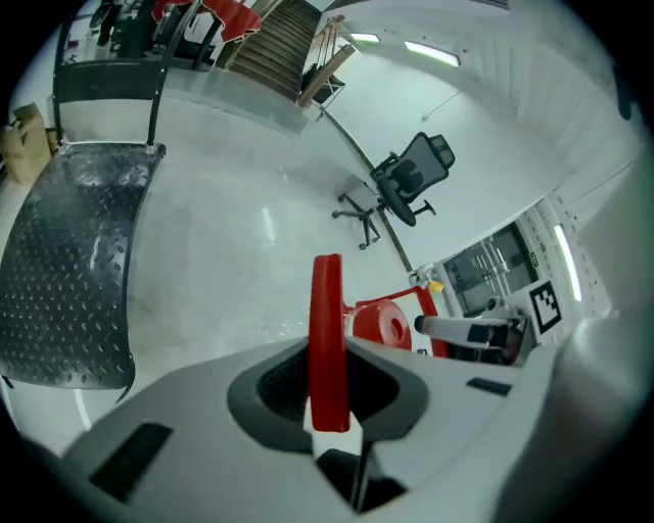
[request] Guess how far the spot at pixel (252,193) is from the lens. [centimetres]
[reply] Approximately 84.8 cm
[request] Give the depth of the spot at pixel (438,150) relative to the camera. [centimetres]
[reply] Approximately 107.2 cm
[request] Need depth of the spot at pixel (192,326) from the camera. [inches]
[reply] Approximately 16.4 in
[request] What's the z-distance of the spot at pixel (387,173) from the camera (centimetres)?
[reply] Approximately 129.7 cm
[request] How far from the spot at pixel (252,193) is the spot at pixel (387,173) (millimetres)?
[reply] Approximately 1212 mm
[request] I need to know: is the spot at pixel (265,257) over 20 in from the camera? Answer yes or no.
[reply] Yes
